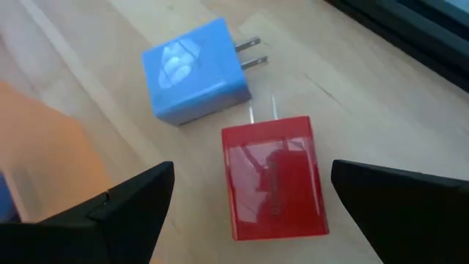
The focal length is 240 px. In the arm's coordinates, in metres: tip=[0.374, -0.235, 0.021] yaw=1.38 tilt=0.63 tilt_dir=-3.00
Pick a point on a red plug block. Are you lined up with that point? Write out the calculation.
Red plug block: at (275, 176)
Going straight down, the gripper lands at: (257, 172)
Offset right in the image ≈ 0.008 m
Offset up in the image ≈ -0.001 m
Image right, in the arm's axes = (cos(yaw), sin(yaw)) = (cos(1.38), sin(1.38)) = (0.190, 0.982)
Image up, in the arm's axes = (-sin(yaw), cos(yaw)) = (-0.982, 0.190)
Move = offset right × image right + offset up × image up = 0.008 × (0.190, 0.982) + (-0.001) × (-0.982, 0.190) = (0.003, 0.008) m
Goal = tip + move = (0.374, -0.235) + (0.003, 0.008) = (0.377, -0.227) m
Length of the move = √(0.003² + 0.008²) = 0.009 m
Lined up (within 0.02 m)? 0.009 < 0.02, so yes
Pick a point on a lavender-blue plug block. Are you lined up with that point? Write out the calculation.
Lavender-blue plug block: at (195, 70)
Going straight down, the gripper lands at: (257, 172)
Offset right in the image ≈ -0.034 m
Offset up in the image ≈ 0.058 m
Image right, in the arm's axes = (cos(yaw), sin(yaw)) = (cos(1.38), sin(1.38)) = (0.190, 0.982)
Image up, in the arm's axes = (-sin(yaw), cos(yaw)) = (-0.982, 0.190)
Move = offset right × image right + offset up × image up = -0.034 × (0.190, 0.982) + 0.058 × (-0.982, 0.190) = (-0.063, -0.022) m
Goal = tip + move = (0.374, -0.235) + (-0.063, -0.022) = (0.311, -0.257) m
Length of the move = √((-0.063)² + (-0.022)²) = 0.067 m
Lined up (within 0.02 m)? 0.067 ≥ 0.02, so no
